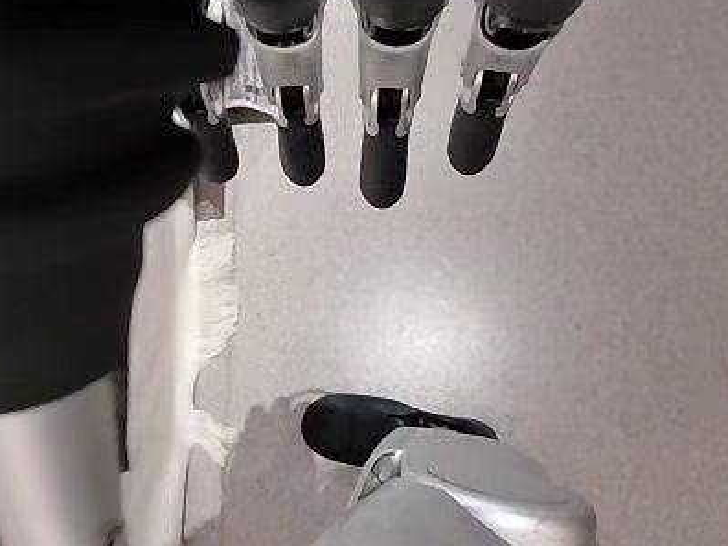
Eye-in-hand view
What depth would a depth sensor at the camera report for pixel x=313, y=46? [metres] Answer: About 0.152 m
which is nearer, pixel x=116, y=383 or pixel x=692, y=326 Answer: Pixel x=116, y=383
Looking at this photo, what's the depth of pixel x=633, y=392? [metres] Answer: About 0.583 m
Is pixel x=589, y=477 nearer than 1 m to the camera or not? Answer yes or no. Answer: Yes
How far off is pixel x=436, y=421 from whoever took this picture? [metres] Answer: About 0.579 m
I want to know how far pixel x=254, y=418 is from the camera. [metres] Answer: About 0.580 m
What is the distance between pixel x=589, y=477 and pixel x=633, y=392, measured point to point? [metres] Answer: About 0.092 m
